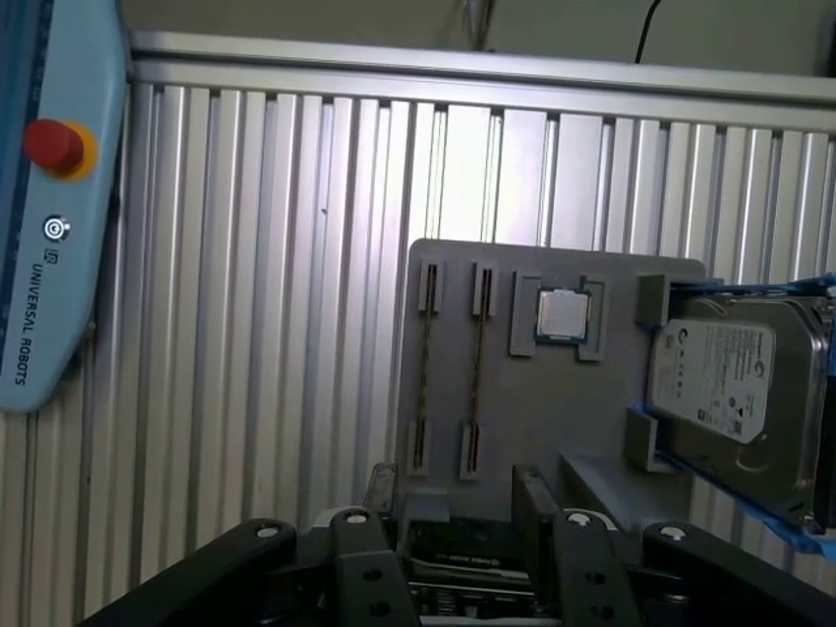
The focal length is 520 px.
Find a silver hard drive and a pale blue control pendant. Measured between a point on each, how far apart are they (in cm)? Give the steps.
Silver hard drive: pixel (733, 378), depth ≈ 26.4 cm
Pale blue control pendant: pixel (60, 261), depth ≈ 32.4 cm
Offset in the image plane ≈ 39.6 cm
Depth offset = 32.4 - 26.4 = 6.0 cm
Total distance = sqrt(offset in the image plane^2 + depth offset^2) = sqrt(39.6^2 + 6.0^2) = 40.1 cm
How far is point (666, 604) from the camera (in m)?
0.10
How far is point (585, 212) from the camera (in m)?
0.36
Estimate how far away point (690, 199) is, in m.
0.36
